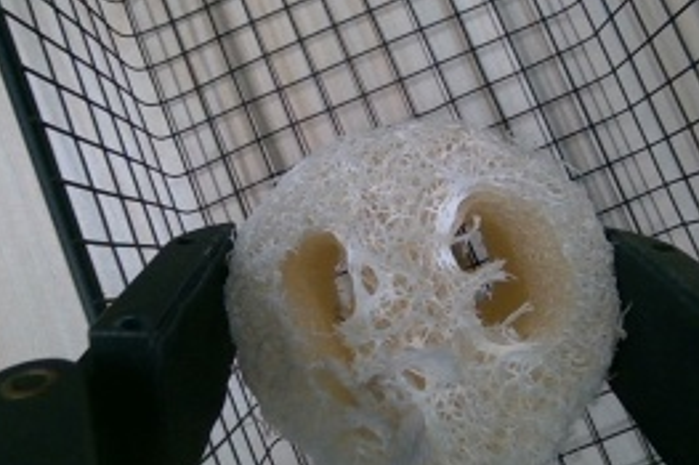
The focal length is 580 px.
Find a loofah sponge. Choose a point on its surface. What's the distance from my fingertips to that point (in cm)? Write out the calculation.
Where the fingertips would meet: pixel (403, 254), depth ≈ 11.2 cm
Loofah sponge: pixel (423, 293), depth ≈ 7.9 cm
Forward = object depth - fingertip depth = 7.9 - 11.2 = -3.3 cm
Right of the fingertips ≈ 0.0 cm
Down from the fingertips ≈ 0.4 cm
Straight-line distance = sqrt(forward^2 + right^2 + down^2) = sqrt((-3.3)^2 + 0.0^2 + 0.4^2) = 3.3 cm
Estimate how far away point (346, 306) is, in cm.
8.3
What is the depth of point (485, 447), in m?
0.077
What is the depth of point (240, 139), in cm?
19.4
